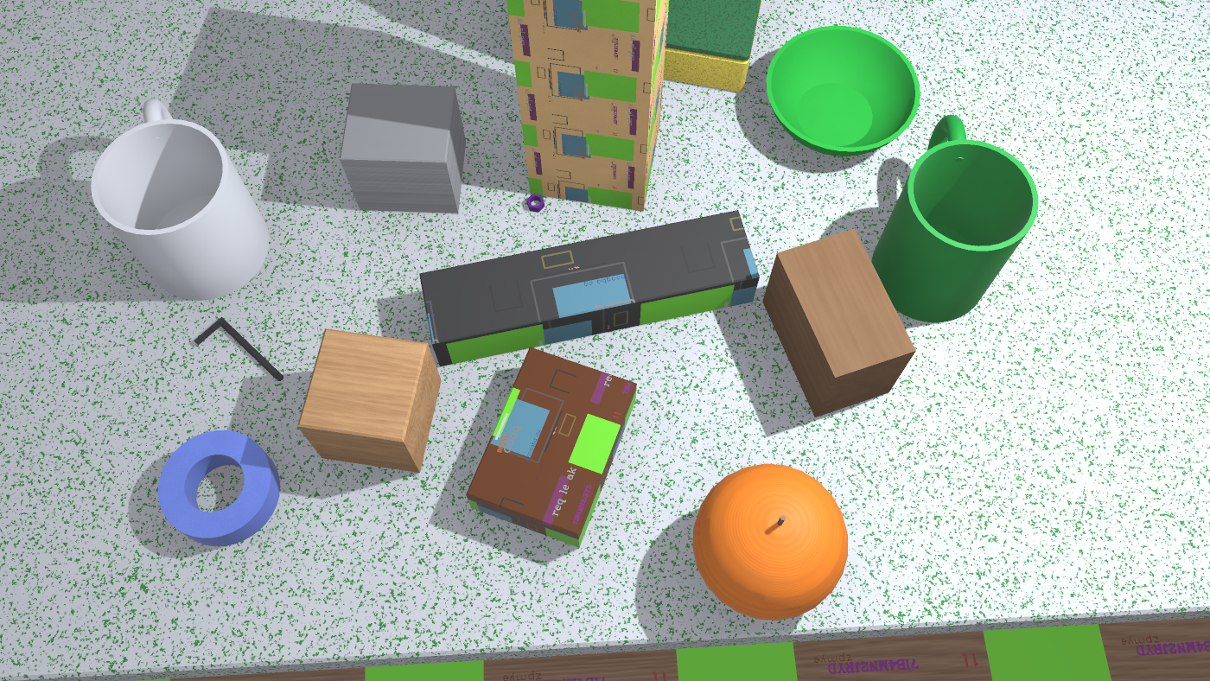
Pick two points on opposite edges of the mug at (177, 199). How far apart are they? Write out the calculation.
Real size ≈ 10.6 cm
Opposite edges: (123, 134), (246, 282)
Apparent size = √((246 - 123)² + (282 - 134)²) = 192 px
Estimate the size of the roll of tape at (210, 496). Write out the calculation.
Real size ≈ 5.9 cm
Opposite edges: (178, 529), (260, 447)
Apparent size = √((260 - 178)² + (529 - 447)²) = 116 px
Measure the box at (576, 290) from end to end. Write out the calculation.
Real size ≈ 18.8 cm
Opposite edges: (427, 320), (752, 255)
Apparent size = √((752 - 427)² + (320 - 255)²) = 331 px
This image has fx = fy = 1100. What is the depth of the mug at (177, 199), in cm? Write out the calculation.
Depth = focal length · real size / apparent size = 1100 · 10.6 / 192 = 60.7 cm
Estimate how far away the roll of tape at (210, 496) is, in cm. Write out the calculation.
Depth = focal length · real size / apparent size = 1100 · 5.9 / 116 = 55.9 cm
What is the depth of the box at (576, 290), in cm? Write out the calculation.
Depth = focal length · real size / apparent size = 1100 · 18.8 / 331 = 62.5 cm
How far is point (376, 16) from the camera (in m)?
0.74
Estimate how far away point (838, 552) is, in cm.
53.6
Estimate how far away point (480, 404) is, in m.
0.63
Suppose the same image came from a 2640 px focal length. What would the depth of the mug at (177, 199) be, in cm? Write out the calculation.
Depth = focal length · real size / apparent size = 2640 · 10.6 / 192 = 145.8 cm
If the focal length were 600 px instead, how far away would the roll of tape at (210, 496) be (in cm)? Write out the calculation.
Depth = focal length · real size / apparent size = 600 · 5.9 / 116 = 30.5 cm
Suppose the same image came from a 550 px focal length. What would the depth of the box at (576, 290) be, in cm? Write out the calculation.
Depth = focal length · real size / apparent size = 550 · 18.8 / 331 = 31.2 cm
